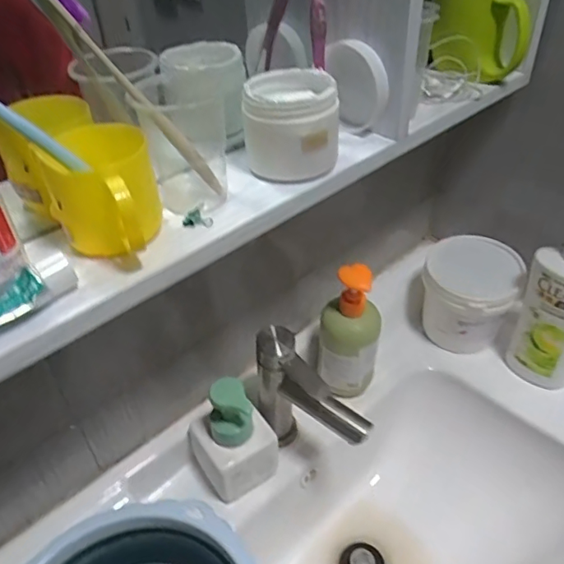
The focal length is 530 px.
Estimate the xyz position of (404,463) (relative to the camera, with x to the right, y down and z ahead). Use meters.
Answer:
(0.163, 0.242, 0.713)

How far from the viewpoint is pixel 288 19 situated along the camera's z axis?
515mm

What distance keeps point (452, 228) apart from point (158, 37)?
764mm

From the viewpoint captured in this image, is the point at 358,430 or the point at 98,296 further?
the point at 358,430

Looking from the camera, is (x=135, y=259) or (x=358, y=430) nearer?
(x=135, y=259)

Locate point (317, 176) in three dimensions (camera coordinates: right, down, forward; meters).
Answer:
(0.029, -0.086, 0.432)

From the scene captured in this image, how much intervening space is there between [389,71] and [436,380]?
0.43 meters

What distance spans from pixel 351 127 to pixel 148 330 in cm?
33.4

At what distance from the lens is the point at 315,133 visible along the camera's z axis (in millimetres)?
413

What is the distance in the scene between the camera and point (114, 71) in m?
0.35

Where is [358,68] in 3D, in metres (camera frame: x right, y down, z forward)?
(0.066, -0.186, 0.466)

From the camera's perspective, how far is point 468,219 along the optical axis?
2.801 ft

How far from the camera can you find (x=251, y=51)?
544 millimetres

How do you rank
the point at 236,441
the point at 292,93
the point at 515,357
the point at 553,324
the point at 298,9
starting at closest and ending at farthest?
the point at 292,93
the point at 298,9
the point at 236,441
the point at 553,324
the point at 515,357

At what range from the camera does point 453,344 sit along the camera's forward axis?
0.75 meters

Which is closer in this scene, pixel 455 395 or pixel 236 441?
pixel 236 441

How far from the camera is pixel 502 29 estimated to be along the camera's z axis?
561 mm

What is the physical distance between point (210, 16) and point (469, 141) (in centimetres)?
56.3

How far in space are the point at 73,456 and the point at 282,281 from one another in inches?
13.23

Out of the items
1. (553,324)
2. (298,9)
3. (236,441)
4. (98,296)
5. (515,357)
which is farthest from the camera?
(515,357)

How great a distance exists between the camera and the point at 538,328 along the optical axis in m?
0.66

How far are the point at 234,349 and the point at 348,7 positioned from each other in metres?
0.41

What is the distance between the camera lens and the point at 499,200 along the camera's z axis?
0.82 metres
